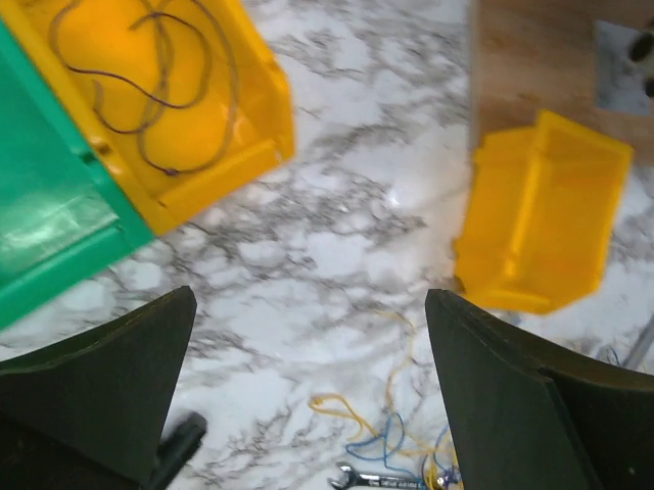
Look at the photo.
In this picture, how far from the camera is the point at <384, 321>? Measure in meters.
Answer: 0.383 m
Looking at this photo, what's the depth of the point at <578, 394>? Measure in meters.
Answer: 0.064 m
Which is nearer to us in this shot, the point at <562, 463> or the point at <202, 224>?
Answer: the point at <562, 463>
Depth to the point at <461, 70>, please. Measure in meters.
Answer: 0.403 m
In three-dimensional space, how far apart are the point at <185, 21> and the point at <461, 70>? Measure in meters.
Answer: 0.264 m
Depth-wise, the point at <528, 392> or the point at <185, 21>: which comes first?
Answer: the point at <528, 392>
